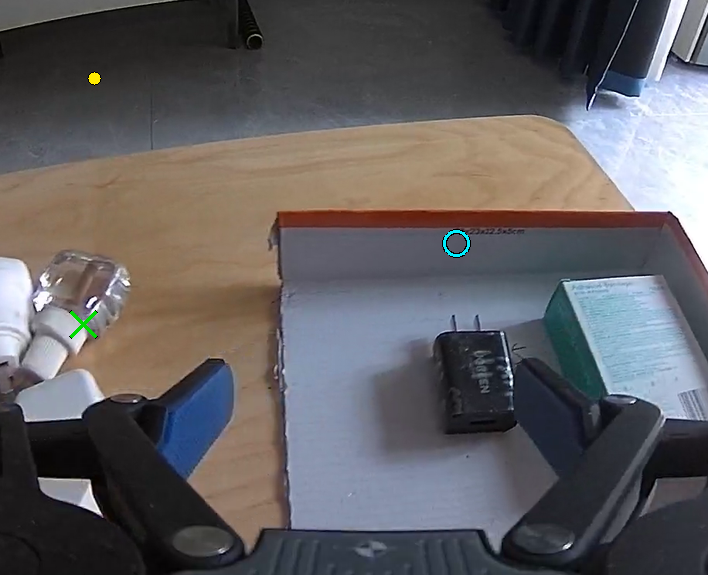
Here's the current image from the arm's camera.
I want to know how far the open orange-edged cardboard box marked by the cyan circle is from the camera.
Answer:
Roughly 295 millimeters.
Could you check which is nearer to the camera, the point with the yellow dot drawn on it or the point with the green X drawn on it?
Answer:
The point with the green X drawn on it, it seems.
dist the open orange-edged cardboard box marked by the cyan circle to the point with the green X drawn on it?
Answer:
Estimated: 190 millimeters.
